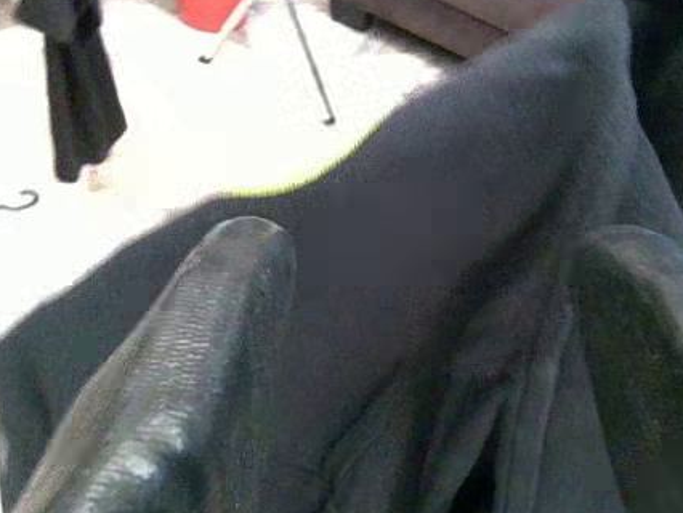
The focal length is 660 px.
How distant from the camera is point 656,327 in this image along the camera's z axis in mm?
71

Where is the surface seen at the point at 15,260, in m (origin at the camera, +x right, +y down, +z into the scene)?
(-0.543, 0.005, 1.123)

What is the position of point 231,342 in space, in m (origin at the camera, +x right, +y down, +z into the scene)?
(-0.011, 0.009, 0.068)

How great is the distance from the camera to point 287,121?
1491 mm

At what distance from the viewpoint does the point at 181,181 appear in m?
1.303

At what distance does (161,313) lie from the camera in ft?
0.233

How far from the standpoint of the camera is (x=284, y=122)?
1484 millimetres

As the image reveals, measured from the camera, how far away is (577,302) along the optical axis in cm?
9.7

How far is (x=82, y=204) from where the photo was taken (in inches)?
48.45

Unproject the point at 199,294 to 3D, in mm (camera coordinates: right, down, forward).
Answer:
(-16, 4, 74)

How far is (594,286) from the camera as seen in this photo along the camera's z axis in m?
0.090

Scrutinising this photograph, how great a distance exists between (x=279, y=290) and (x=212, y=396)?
0.031 meters

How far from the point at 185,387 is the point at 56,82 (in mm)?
1044

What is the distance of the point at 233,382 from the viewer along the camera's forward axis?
6.6 centimetres

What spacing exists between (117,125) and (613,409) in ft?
3.701

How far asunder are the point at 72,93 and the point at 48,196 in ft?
0.977
